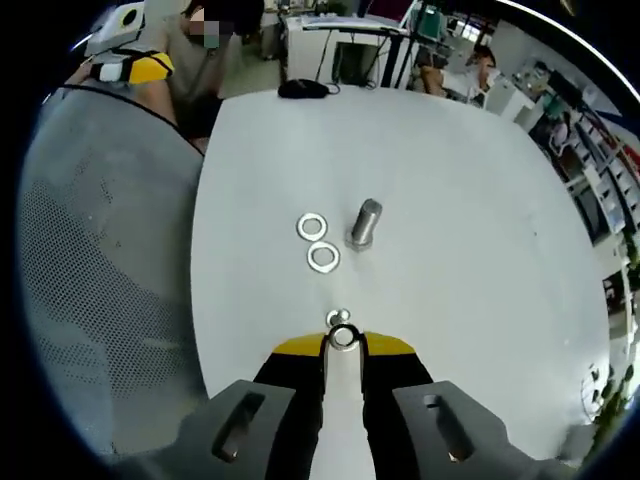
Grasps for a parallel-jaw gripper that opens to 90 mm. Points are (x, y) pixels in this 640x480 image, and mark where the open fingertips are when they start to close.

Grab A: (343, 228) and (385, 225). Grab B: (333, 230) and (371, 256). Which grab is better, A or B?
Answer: A

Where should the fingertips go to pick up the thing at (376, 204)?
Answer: [[346, 213], [383, 236]]

